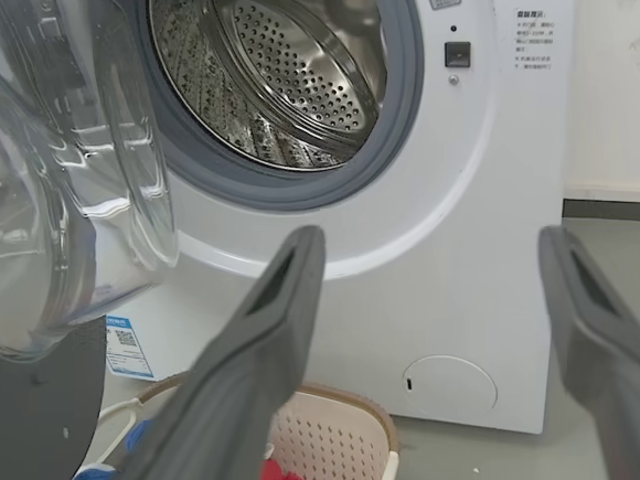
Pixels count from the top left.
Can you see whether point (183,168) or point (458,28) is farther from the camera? point (183,168)
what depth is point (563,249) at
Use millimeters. 93mm
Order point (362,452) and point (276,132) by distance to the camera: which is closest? point (362,452)
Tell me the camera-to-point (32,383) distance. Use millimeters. 323mm
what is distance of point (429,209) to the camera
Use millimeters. 537mm
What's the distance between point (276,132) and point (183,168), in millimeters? 335mm
